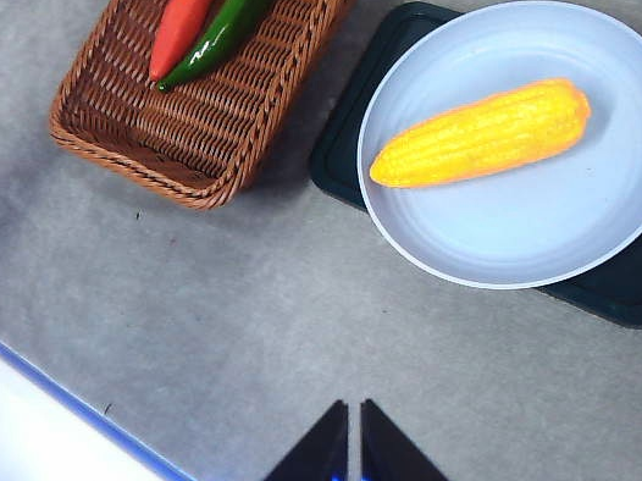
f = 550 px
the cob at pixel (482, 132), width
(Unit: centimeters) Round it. 4 cm.
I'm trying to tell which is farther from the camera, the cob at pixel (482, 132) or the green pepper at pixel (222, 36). The green pepper.
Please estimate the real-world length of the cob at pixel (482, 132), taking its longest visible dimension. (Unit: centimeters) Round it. 14 cm.
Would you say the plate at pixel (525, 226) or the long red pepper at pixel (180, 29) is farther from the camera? The long red pepper.
